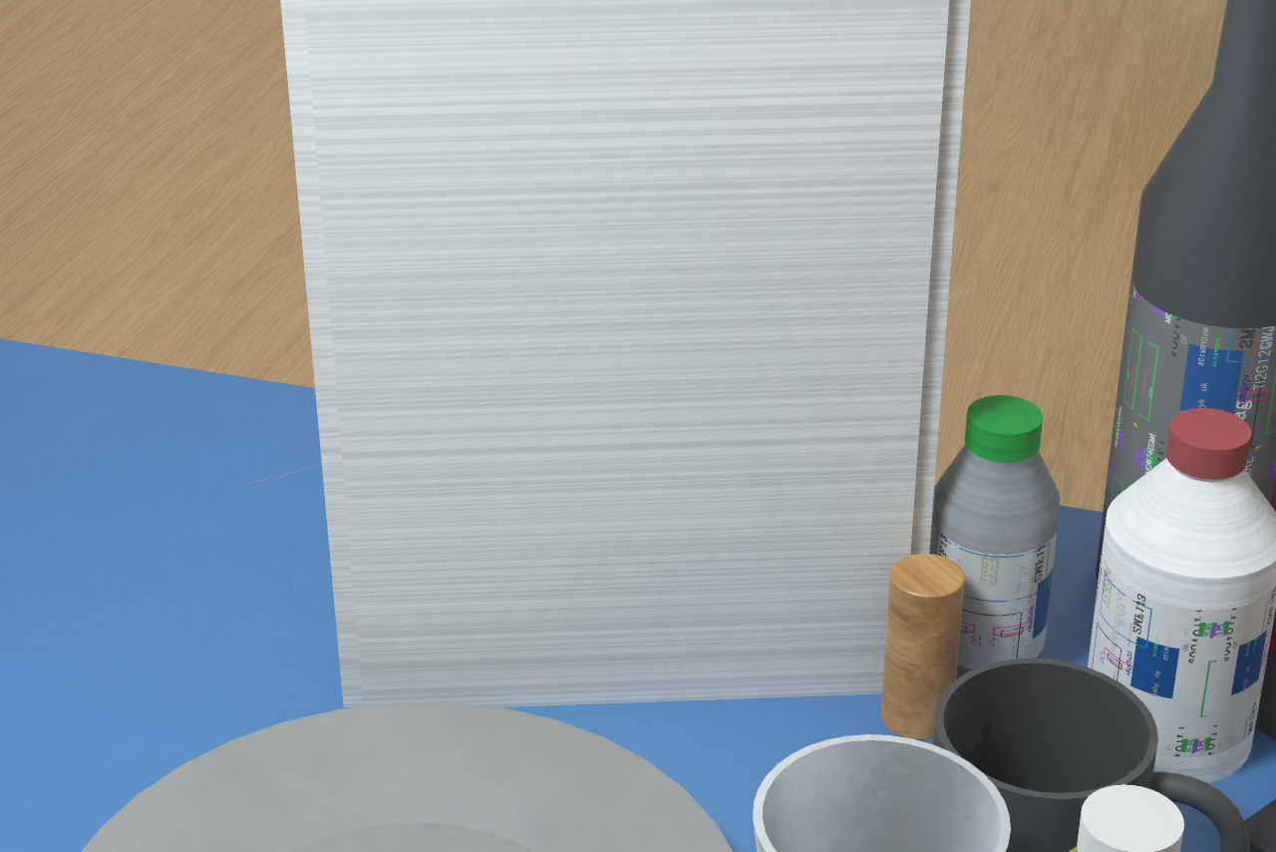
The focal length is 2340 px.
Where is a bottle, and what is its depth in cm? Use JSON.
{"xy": [1191, 595], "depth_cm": 88.1}
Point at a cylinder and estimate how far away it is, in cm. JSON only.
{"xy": [920, 641], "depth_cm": 92.7}
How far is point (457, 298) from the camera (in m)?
0.871
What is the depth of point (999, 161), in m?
2.822
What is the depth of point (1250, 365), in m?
0.946
